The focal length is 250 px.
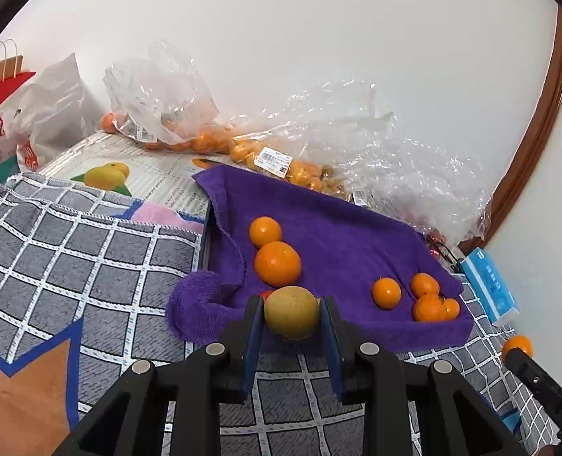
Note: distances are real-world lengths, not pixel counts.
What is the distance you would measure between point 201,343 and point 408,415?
5.38 inches

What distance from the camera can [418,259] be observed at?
1.132 feet

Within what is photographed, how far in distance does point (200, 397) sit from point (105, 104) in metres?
0.59

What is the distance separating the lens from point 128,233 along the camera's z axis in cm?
19.4

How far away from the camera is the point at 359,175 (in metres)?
0.40

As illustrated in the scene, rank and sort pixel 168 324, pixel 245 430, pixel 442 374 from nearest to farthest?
pixel 442 374, pixel 245 430, pixel 168 324

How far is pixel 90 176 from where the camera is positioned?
224 millimetres

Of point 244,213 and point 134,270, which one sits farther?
point 244,213

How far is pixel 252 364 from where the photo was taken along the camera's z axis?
0.08 metres

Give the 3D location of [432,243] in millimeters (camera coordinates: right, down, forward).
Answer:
(300, 29, 423)

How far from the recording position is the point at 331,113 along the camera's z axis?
388 mm

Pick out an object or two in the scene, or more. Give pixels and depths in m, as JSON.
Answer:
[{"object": "yellow-green fruit", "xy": [291, 312], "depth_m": 0.106}]

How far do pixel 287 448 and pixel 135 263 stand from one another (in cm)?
17.4

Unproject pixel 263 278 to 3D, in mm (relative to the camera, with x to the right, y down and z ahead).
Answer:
(-14, 42, 203)

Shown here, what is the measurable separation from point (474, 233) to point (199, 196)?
612 mm

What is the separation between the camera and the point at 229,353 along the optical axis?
76mm

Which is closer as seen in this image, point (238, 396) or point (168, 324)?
point (238, 396)

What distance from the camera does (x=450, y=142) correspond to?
1.536 ft
